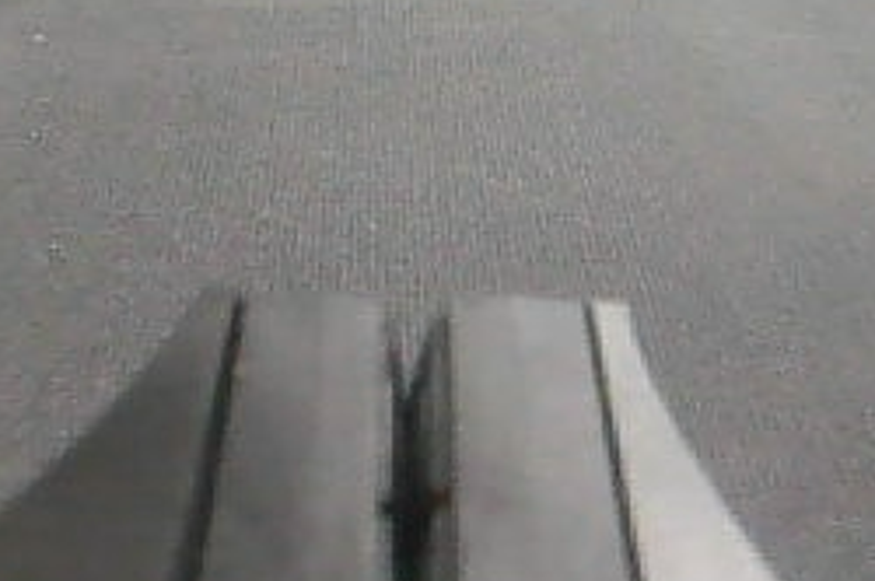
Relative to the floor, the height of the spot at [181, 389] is 155 mm.
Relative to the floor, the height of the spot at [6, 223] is 0 mm.
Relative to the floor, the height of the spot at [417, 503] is 156 mm.
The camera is 209 mm above the floor.
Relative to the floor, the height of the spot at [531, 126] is 0 mm.
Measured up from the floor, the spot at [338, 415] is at 156 mm.
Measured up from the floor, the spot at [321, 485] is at 156 mm.
